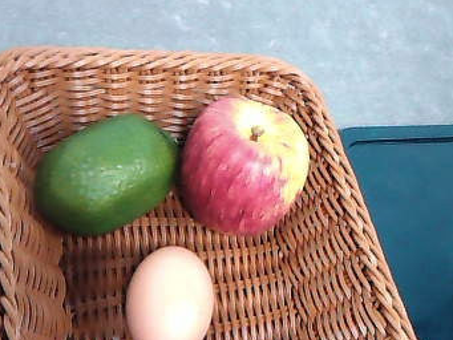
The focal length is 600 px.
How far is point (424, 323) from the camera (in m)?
0.390
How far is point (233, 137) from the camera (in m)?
0.315
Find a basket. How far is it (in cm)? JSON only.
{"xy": [11, 256], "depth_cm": 26.9}
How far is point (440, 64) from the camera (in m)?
0.533
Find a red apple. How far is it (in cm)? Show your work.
Pixel: (245, 164)
Opposite edges: (215, 230), (269, 105)
Apparent size = √((269 - 215)² + (230 - 105)²) = 136 px
Physical size ≈ 7.7 cm
Depth = focal length · physical size / apparent size = 600 · 7.7 / 136 = 34.0 cm
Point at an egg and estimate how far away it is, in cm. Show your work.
Pixel: (169, 303)
Opposite edges: (126, 304), (214, 304)
Apparent size = 214 - 126 = 88 px
Physical size ≈ 4.3 cm
Depth = focal length · physical size / apparent size = 600 · 4.3 / 88 = 29.3 cm
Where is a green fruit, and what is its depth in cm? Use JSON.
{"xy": [106, 171], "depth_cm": 30.2}
